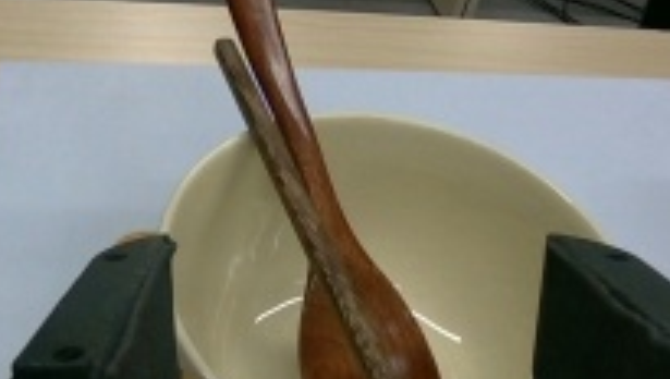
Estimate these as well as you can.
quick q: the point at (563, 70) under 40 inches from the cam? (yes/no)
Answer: Yes.
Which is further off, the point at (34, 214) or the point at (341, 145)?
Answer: The point at (34, 214).
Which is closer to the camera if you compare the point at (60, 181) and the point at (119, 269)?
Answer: The point at (119, 269).
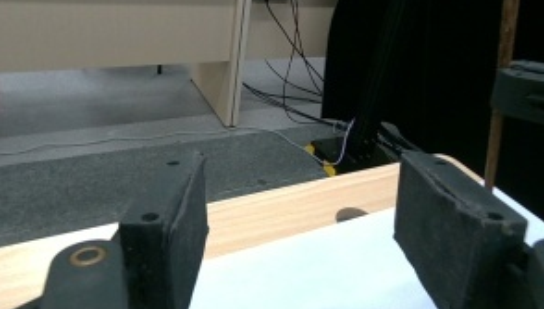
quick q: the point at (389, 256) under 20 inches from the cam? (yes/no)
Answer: Yes.
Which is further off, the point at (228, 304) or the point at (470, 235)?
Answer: The point at (228, 304).
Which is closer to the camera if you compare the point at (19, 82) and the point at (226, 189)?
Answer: The point at (226, 189).
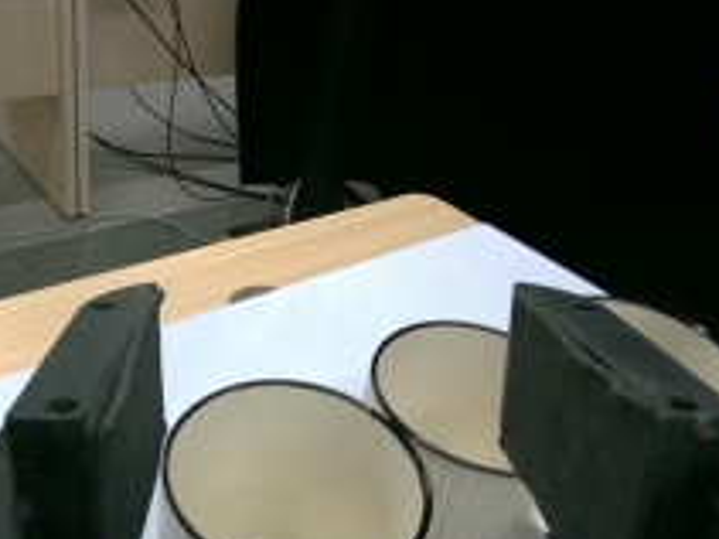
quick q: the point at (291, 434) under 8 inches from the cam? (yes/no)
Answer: No.
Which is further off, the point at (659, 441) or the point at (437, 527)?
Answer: The point at (437, 527).
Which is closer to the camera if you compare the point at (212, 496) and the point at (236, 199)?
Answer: The point at (212, 496).
